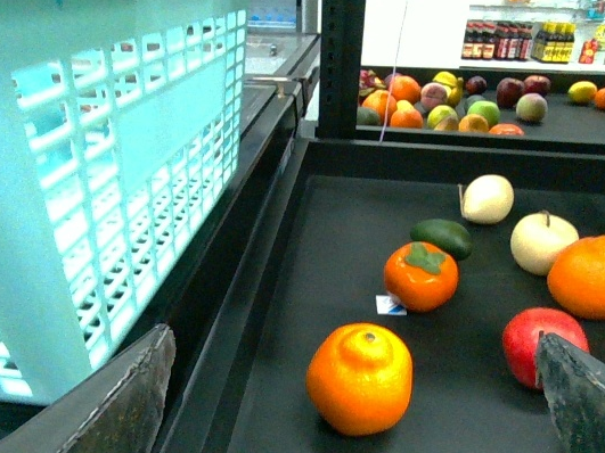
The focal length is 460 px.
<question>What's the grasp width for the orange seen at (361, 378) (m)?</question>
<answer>0.104 metres</answer>
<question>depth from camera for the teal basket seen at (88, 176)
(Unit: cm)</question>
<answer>21.3 centimetres</answer>
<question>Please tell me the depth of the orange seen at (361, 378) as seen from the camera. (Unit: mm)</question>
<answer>406 millimetres</answer>
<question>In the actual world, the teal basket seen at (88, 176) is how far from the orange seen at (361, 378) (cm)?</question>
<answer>28.7 centimetres</answer>
